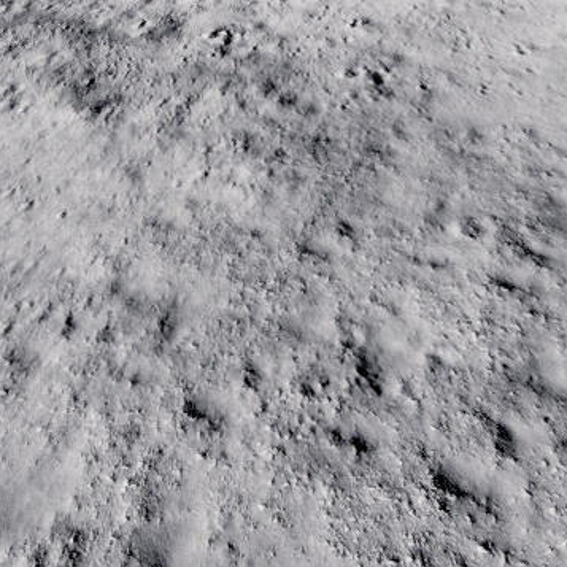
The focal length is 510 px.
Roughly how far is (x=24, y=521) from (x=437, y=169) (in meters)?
10.5

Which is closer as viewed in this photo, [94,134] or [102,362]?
[102,362]

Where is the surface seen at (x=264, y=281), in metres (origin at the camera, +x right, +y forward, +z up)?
(-0.31, 10.42, 0.03)

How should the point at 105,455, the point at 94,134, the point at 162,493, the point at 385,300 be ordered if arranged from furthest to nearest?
the point at 94,134, the point at 385,300, the point at 105,455, the point at 162,493

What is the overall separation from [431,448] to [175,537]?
3.59 meters

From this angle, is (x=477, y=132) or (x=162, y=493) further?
(x=477, y=132)

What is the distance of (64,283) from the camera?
11804 mm

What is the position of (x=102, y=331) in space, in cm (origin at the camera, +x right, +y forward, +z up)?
(-333, 1036, -91)

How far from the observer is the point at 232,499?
709 cm

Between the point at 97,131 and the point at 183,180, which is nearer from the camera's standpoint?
the point at 183,180

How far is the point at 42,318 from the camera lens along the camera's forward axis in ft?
36.2

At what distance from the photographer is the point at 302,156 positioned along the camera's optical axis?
13687 millimetres

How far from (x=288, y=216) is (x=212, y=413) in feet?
17.1

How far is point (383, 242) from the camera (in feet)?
34.6

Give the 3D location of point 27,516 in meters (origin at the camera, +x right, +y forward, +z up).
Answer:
(-3.45, 7.69, -3.25)

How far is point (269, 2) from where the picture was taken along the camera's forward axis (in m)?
23.8

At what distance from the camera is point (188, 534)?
271 inches

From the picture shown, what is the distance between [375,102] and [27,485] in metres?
12.7

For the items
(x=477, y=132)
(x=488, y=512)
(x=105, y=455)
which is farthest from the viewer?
(x=477, y=132)

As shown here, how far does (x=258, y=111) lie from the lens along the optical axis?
52.5 ft

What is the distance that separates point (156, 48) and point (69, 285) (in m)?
13.7

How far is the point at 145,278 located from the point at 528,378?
7857mm

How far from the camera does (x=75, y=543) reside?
719 centimetres
